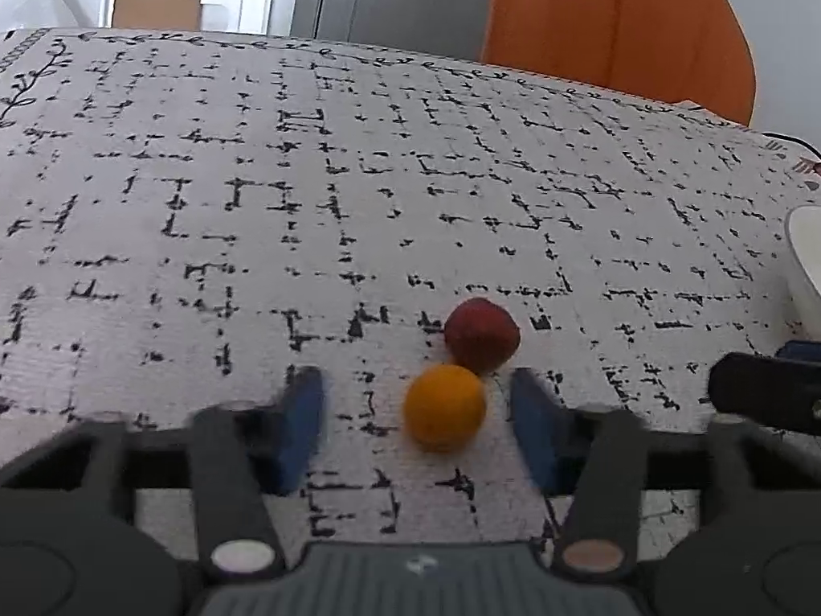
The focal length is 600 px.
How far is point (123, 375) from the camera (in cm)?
15.4
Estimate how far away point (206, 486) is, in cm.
7.3
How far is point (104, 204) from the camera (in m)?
0.21
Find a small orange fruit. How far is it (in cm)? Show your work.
Pixel: (445, 404)
Edge pixels: (444, 364), (444, 450)
Span in the image = 450 - 364 = 86 px
Real span ≈ 2.4 cm
Depth = focal length · real span / span in the image = 600 · 2.4 / 86 = 16.7 cm
